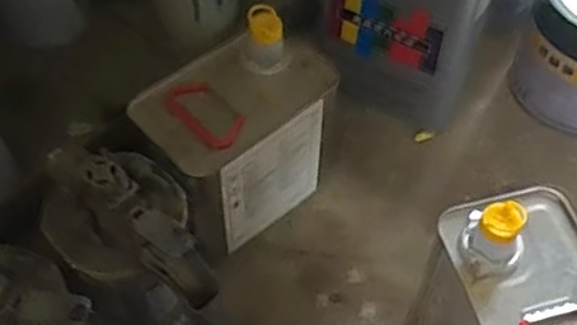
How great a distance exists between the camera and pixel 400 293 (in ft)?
2.325

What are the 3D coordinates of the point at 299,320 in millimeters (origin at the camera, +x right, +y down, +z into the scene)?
(11, 150, 694)

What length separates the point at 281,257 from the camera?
73.0cm

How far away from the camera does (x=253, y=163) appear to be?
64.0 cm

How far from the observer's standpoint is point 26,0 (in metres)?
0.760

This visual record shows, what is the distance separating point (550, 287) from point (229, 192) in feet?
0.908

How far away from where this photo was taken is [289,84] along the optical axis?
670 millimetres

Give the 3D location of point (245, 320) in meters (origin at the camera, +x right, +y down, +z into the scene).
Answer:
(-0.040, 0.149, 0.689)

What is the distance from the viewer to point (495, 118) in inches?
32.85

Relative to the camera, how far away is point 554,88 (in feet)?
2.583

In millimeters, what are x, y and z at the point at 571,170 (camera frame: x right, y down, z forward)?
(313, 9, 799)

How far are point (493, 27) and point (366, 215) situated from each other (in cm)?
30.2

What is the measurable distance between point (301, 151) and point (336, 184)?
11.0 cm

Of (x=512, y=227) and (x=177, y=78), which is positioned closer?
(x=512, y=227)

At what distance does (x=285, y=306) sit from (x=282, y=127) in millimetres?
178

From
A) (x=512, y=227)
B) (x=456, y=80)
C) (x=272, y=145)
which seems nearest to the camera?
(x=512, y=227)

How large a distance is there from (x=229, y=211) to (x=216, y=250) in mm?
70

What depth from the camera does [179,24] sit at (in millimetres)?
790

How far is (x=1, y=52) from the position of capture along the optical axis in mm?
758

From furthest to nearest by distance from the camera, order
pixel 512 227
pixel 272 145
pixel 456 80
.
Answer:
1. pixel 456 80
2. pixel 272 145
3. pixel 512 227

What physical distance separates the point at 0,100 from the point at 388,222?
0.420m

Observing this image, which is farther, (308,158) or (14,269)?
(308,158)

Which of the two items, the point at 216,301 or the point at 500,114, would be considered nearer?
the point at 216,301
